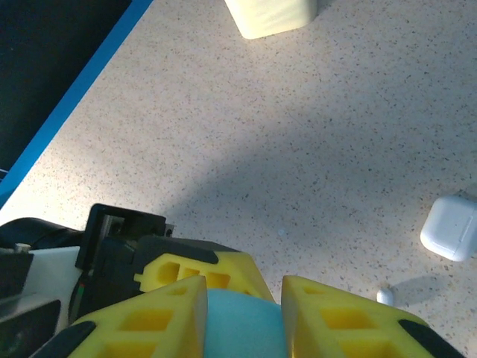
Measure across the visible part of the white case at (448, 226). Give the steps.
Actual size ≈ 6.0 cm
Opposite edges: (448, 195), (448, 259)
Size in pixels = 259 - 195 = 64 px
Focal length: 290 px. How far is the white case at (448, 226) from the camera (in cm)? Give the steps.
Distance = focal length * actual size / size in pixels = 290 * 6.0 / 64 = 27.2 cm
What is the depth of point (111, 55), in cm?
56.1
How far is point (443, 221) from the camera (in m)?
0.276
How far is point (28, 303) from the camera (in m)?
0.104
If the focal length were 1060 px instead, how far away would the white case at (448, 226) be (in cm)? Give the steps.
Distance = focal length * actual size / size in pixels = 1060 * 6.0 / 64 = 99.4 cm
